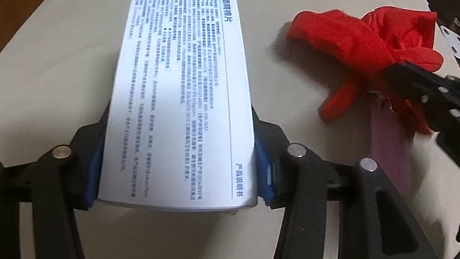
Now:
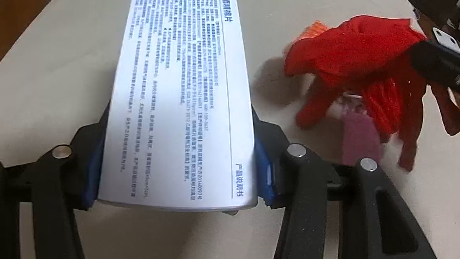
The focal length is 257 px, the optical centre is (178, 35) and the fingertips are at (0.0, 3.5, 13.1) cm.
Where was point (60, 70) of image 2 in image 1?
[61, 65]
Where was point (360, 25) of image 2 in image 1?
[385, 16]
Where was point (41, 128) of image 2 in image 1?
[41, 126]
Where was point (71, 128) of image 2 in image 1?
[71, 127]
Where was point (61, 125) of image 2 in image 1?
[61, 123]
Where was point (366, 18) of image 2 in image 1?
[390, 9]
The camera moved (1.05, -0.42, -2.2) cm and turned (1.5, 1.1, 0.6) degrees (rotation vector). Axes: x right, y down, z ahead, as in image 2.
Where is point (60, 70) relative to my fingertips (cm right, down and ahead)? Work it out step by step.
Same point in image 1: (61, 65)
Lens distortion: too large to triangulate
Depth by eye ≈ 22.2 cm
Right of the camera ≈ -11.1 cm
Down from the camera ≈ 3.3 cm
Offset = (right, down, depth) - fingertips = (-11.1, 3.3, 22.2) - (0.0, 3.5, 13.1) = (-11.1, -0.2, 9.1) cm
Is that point where the fingertips would close? no
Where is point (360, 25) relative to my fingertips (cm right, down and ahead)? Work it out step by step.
Same point in image 1: (385, 16)
Lens distortion: too large to triangulate
Depth by eye ≈ 20.2 cm
Right of the camera ≈ 17.5 cm
Down from the camera ≈ -1.0 cm
Offset = (right, down, depth) - fingertips = (17.5, -1.0, 20.2) - (0.0, 3.5, 13.1) = (17.5, -4.5, 7.1) cm
Is that point where the fingertips would close? no
